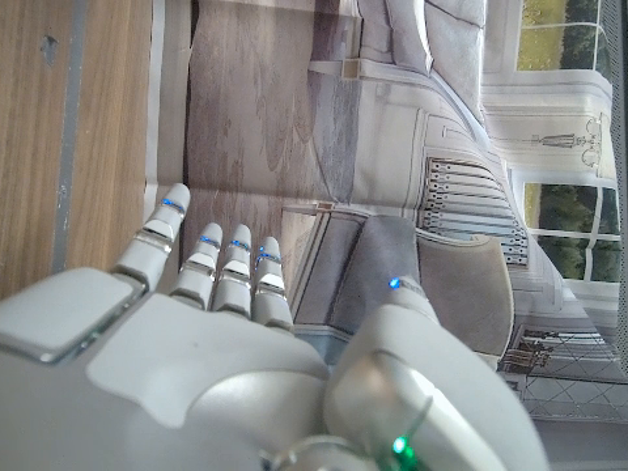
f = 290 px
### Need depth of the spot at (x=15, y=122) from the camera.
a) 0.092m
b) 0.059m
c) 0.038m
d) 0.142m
d

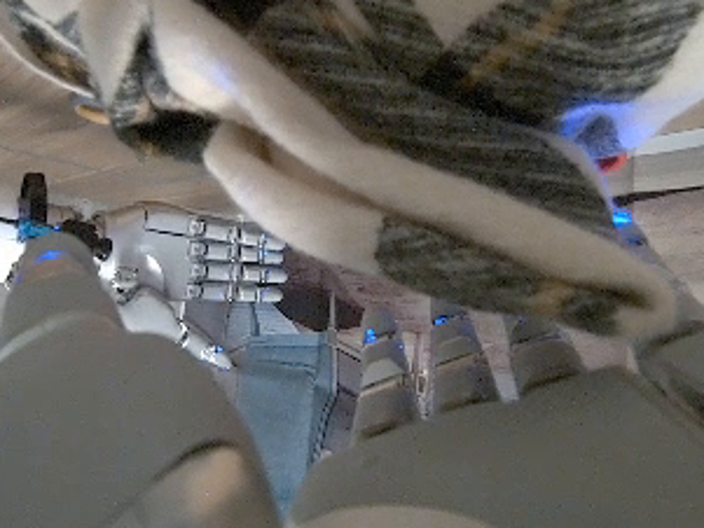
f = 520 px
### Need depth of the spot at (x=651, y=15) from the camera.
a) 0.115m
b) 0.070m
a

